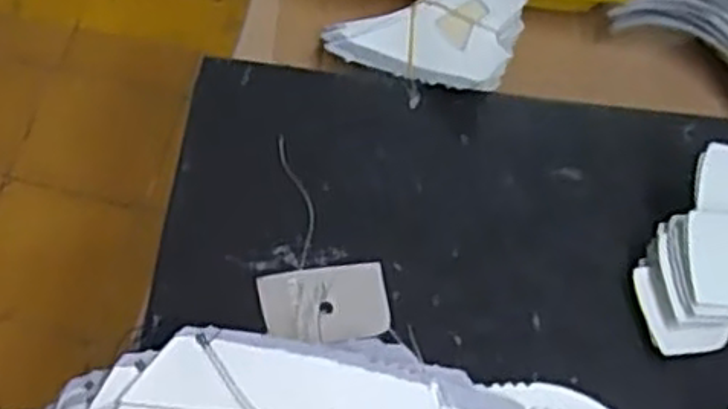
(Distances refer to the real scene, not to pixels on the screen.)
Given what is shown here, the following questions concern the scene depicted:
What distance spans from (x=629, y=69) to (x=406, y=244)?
0.597 ft

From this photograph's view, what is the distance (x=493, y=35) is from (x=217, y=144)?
140 millimetres

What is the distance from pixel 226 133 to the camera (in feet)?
1.396

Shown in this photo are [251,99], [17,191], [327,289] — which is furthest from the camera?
[17,191]

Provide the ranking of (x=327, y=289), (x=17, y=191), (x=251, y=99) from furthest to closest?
(x=17, y=191) > (x=251, y=99) > (x=327, y=289)

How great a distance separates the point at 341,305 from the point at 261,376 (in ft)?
0.196

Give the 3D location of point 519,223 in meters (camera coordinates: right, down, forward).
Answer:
(0.067, 0.008, 0.426)

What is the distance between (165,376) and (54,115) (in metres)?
0.994

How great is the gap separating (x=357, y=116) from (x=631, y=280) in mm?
136

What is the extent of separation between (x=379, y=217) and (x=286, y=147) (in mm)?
53

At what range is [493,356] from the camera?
1.295ft

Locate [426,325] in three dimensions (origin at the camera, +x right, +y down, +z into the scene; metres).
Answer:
(0.024, 0.049, 0.394)

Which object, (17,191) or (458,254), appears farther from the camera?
(17,191)

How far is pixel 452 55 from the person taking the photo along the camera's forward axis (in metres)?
0.447

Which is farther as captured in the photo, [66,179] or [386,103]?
[66,179]

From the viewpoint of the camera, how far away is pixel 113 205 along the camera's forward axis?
1.218 m

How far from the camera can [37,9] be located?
130.5cm

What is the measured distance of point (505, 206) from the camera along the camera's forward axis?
1.407 ft

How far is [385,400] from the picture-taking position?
0.349 meters

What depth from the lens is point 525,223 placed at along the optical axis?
427mm

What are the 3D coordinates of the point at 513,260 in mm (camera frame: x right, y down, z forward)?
(63, 23, 417)

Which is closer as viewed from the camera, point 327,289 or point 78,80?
point 327,289

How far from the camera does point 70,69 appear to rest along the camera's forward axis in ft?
4.167
